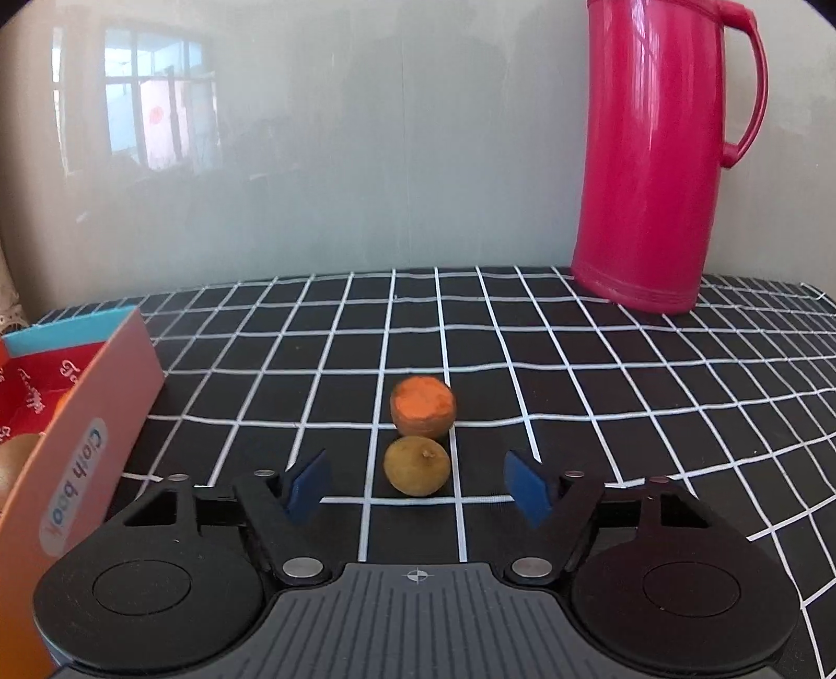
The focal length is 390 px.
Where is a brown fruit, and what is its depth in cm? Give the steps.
Location: (416, 465)
Endpoints: (383, 466), (450, 466)
Size in the image = 450 - 383 = 67 px
Real size: about 2.7 cm
Distance from the camera = focal length * real size / size in the image = 390 * 2.7 / 67 = 15.7 cm
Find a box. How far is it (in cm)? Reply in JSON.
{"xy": [100, 359], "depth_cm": 15.2}
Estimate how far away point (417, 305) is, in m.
0.304
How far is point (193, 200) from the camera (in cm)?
34.6
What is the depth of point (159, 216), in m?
0.350
